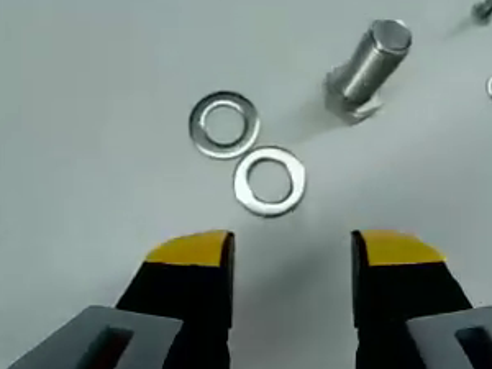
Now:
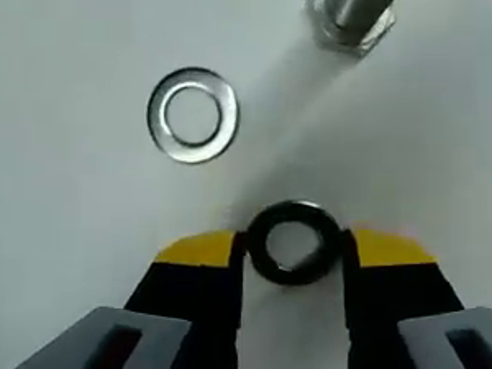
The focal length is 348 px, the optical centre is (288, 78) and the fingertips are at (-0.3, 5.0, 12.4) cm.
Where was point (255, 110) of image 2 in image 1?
[272, 135]
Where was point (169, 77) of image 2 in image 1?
[215, 95]
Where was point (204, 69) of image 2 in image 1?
[241, 96]
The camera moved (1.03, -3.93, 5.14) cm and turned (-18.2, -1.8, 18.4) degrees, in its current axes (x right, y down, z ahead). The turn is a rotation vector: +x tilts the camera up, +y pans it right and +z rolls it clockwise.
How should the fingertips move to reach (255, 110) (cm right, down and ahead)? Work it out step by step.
In image 1: (272, 135)
Lens distortion: small
Without the rotation = (272, 135) rotated by (18.2, 1.8, -18.4) degrees = (284, 26)
Parallax in y = 26 - 110 = -84 px
Pixels from centre = 26 - 78 = -52 px
Depth = (focal length · move down - pixels from centre · move ahead) / parallax = (348 · (-3.93) - (-52) · 5.14) / (-84) = (-1367.64 - (-267.28)) / (-84) = -1100.36 / (-84) = 13.1 cm
Right of the camera = (x - centre x) · depth / focal length = (255 - 288) · 13.1 / 348 = -1.2 cm
Down from the camera = (y - centre y) · depth / focal length = (110 - 78) · 13.1 / 348 = 1.2 cm
Offset = (right, down, depth) - fingertips = (-1.2, 1.2, 13.1) - (-0.3, 5.0, 12.4) = (-0.9, -3.8, 0.7) cm
Between the fingers? no
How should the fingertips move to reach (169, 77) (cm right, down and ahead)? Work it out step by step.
In image 1: (215, 95)
Lens distortion: small
Without the rotation = (215, 95) rotated by (18.2, 1.8, -18.4) degrees = (216, 6)
Parallax in y = 6 - 77 = -71 px
Pixels from centre = 6 - 78 = -72 px
Depth = (focal length · move down - pixels from centre · move ahead) / parallax = (348 · (-3.93) - (-72) · 5.14) / (-71) = (-1367.64 - (-370.08)) / (-71) = -997.56 / (-71) = 14.1 cm
Right of the camera ≈ -5.0 cm
Down from the camera ≈ 0.0 cm
Offset = (right, down, depth) - fingertips = (-5.0, 0.0, 14.1) - (-0.3, 5.0, 12.4) = (-4.7, -5.0, 1.7) cm
Between the fingers? no
